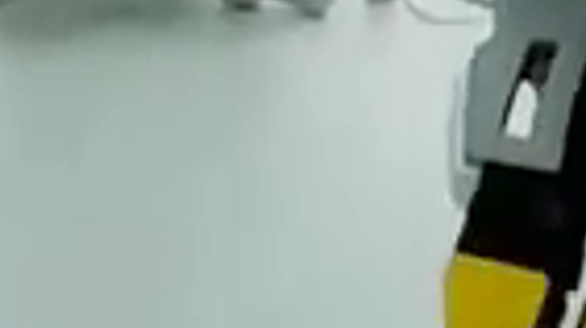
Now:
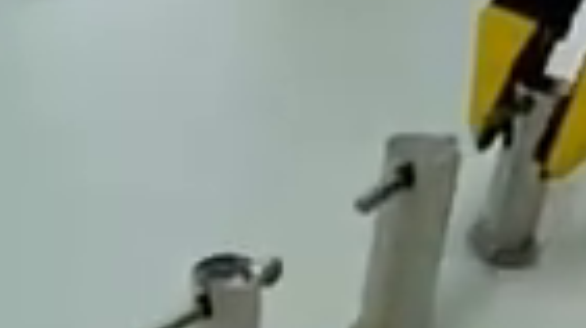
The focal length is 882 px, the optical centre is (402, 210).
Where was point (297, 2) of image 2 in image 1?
out of view
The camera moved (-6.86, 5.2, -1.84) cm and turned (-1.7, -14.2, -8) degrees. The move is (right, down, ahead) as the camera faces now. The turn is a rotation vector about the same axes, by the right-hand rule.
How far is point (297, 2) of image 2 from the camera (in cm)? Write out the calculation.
Same point in image 1: out of view, so can't triangulate
Depth by eye ≈ 57.7 cm
